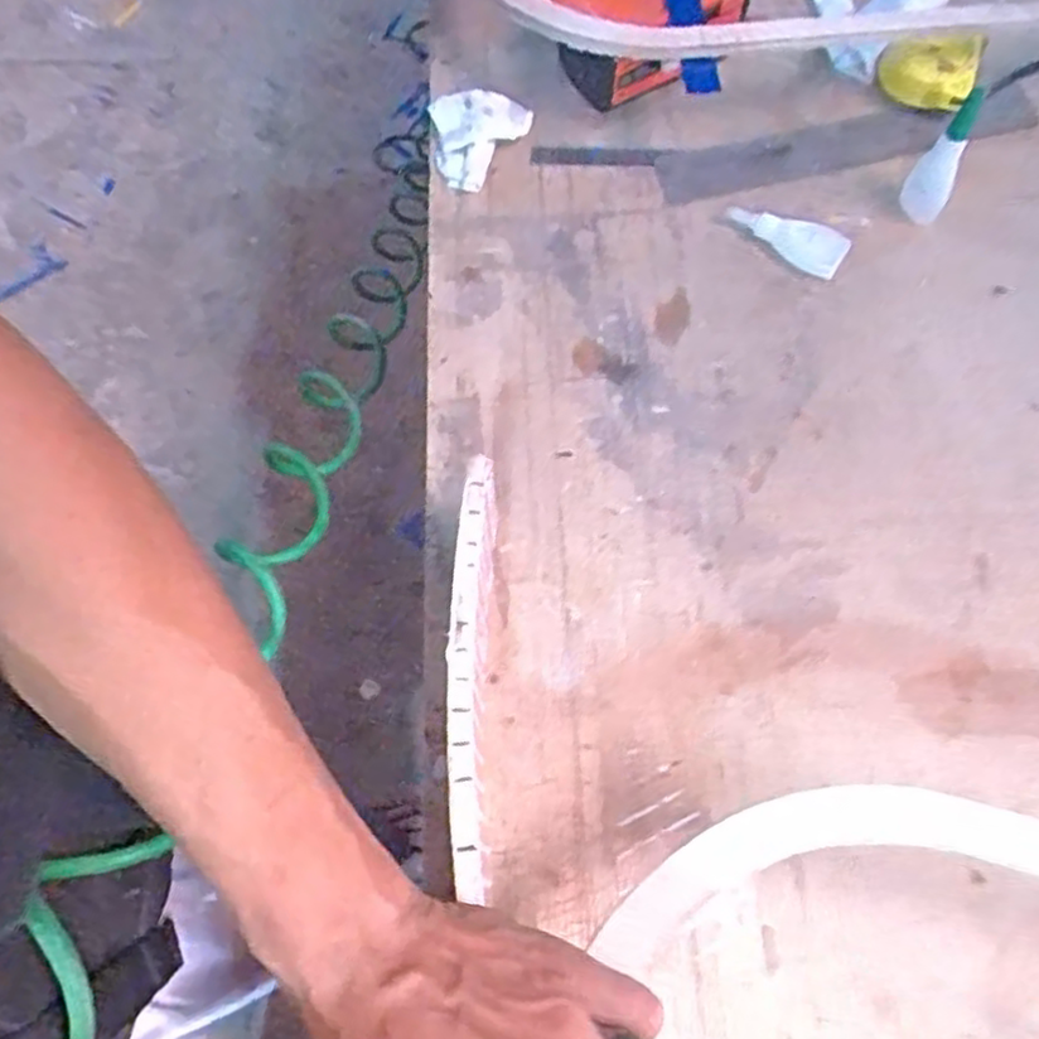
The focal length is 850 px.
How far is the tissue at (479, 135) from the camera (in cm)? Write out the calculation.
Edges: (428, 114), (533, 114)
True size ≈ 7.9 cm
Apparent size = 533 − 428 = 105 px
Distance = focal length × true size / apparent size = 850 × 7.9 / 105 = 64.0 cm
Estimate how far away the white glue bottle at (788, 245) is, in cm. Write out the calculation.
Edges: (728, 209), (841, 265)
True size ≈ 8.7 cm
Apparent size = √((841 − 728)² + (265 − 209)²) = 126 px
Distance = focal length × true size / apparent size = 850 × 8.7 / 126 = 58.7 cm
